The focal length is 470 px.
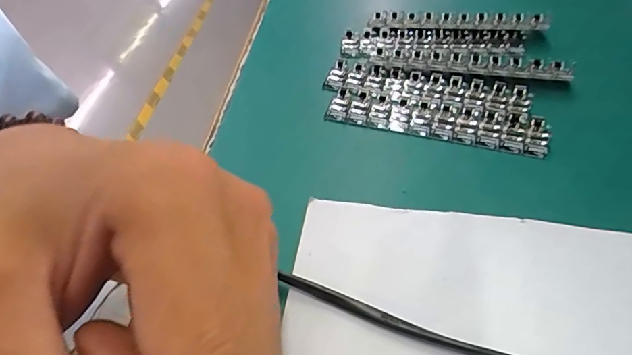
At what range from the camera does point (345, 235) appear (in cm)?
21.5

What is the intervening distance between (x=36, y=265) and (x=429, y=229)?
14.5cm

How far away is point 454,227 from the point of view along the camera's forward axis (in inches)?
7.80

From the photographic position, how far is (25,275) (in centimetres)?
11.2

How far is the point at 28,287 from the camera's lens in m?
0.111

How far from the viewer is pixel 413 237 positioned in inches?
8.13

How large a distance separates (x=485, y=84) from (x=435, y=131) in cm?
4.5

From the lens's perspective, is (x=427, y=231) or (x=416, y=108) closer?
(x=427, y=231)

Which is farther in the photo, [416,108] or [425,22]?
[425,22]

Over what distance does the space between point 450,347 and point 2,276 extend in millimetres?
133

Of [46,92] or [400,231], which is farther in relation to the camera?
[46,92]

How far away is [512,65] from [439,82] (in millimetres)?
45

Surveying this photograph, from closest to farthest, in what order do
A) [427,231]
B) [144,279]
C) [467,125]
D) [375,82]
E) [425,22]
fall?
1. [144,279]
2. [427,231]
3. [467,125]
4. [375,82]
5. [425,22]

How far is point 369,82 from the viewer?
0.887ft

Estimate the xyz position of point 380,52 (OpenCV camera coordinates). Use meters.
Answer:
(0.039, -0.075, 0.286)

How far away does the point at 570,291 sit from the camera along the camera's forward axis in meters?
0.208

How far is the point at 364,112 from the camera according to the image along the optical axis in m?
0.252

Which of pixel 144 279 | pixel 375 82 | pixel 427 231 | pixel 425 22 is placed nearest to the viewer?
pixel 144 279

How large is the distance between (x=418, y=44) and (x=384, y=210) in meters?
0.135

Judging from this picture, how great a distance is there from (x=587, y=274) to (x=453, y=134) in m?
0.086

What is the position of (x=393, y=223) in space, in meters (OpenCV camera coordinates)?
(0.034, 0.020, 0.205)

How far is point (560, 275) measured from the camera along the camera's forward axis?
20.3 centimetres

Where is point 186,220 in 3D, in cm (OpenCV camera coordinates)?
(-2.8, 0.9, 10.1)
